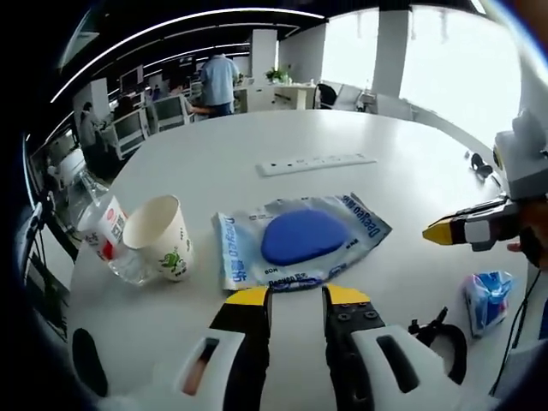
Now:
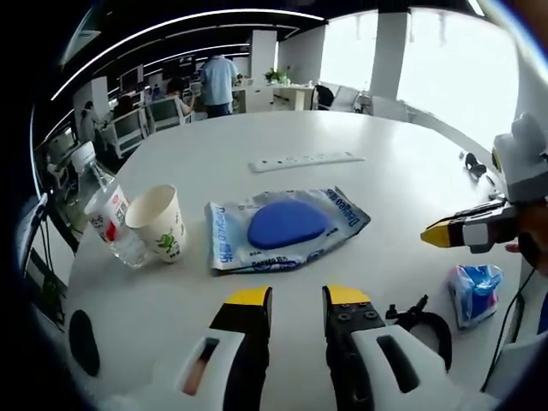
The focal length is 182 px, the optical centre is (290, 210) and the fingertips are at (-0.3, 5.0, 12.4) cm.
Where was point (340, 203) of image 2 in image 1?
[358, 211]
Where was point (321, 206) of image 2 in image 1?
[338, 215]
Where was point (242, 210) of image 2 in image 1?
[254, 220]
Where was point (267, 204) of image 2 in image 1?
[281, 213]
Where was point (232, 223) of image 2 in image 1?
[244, 237]
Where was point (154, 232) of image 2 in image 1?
[157, 252]
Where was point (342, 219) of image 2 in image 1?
[362, 229]
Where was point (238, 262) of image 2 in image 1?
[253, 281]
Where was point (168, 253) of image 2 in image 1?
[173, 271]
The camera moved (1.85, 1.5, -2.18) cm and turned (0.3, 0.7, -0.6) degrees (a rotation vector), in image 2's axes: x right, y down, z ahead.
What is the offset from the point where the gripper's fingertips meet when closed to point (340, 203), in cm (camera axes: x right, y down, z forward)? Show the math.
Match in image 1: (358, 211)
Lens distortion: too large to triangulate
Estimated depth: about 28.0 cm
Right of the camera: about 7.8 cm
Down from the camera: about -1.2 cm
From the fingertips = (right, down, depth) - fingertips = (7.8, -1.2, 28.0) - (-0.3, 5.0, 12.4) = (8.1, -6.2, 15.6) cm
Between the fingers? no
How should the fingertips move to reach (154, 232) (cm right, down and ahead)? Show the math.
Match in image 1: (157, 252)
Lens distortion: too large to triangulate
Estimated depth: about 14.8 cm
Right of the camera: about -14.1 cm
Down from the camera: about 2.2 cm
From the fingertips = (right, down, depth) - fingertips = (-14.1, 2.2, 14.8) - (-0.3, 5.0, 12.4) = (-13.8, -2.8, 2.4) cm
Between the fingers? no
